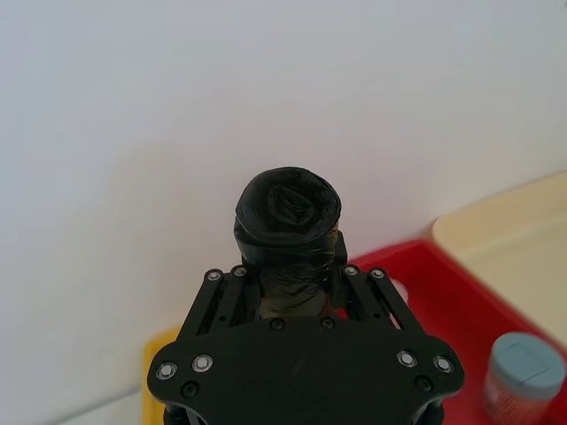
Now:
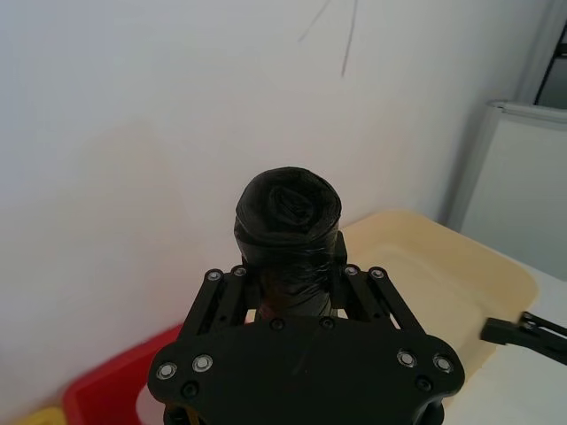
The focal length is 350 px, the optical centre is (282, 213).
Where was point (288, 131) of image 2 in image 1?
[488, 68]
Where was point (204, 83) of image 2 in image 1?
[418, 26]
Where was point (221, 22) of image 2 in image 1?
out of view
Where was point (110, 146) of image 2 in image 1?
[344, 85]
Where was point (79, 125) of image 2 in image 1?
[326, 68]
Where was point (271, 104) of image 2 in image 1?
[475, 41]
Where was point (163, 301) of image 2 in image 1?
[366, 226]
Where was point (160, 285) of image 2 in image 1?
[366, 211]
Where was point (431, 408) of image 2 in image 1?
on the gripper
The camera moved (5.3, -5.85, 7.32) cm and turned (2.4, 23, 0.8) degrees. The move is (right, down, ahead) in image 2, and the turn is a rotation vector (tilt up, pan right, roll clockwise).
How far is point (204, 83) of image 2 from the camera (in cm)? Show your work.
In image 1: (418, 26)
Lens distortion: small
Without the rotation = (418, 26) rotated by (-2.4, -23, -0.8) degrees = (268, 55)
Parallax in x = 268 - 204 = 64 px
Pixels from centre = 268 - 282 = -14 px
Depth = (focal length · move right - pixels from centre · move ahead) / parallax = (350 · 5.3 - (-14) · 7.32) / 64 = (1855 - (-102.48)) / 64 = 1957.48 / 64 = 30.6 cm
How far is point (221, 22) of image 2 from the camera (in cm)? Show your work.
In image 1: out of view, so can't triangulate
Estimated depth ≈ 28.3 cm
